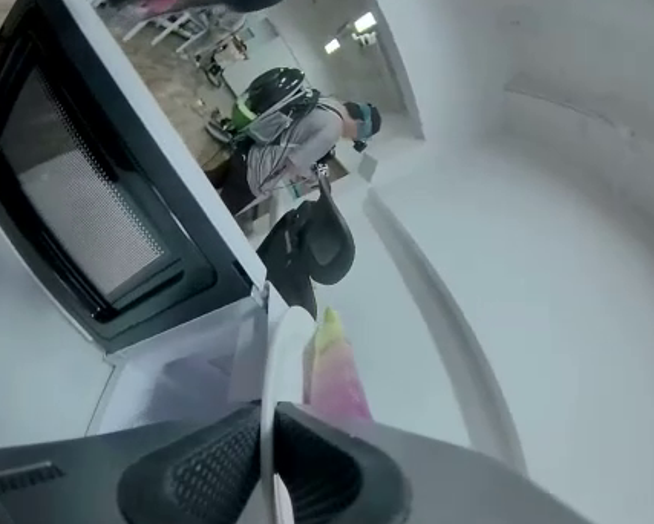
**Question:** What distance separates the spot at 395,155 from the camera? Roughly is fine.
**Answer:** The depth is 220 cm.

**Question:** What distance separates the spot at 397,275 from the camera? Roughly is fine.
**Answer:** The depth is 159 cm.

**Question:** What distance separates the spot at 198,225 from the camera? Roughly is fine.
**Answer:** The depth is 14 cm.

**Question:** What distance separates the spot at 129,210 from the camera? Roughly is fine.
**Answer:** The depth is 14 cm.

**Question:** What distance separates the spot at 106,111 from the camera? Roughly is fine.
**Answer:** The depth is 10 cm.

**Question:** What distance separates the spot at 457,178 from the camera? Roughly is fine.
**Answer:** The depth is 188 cm.

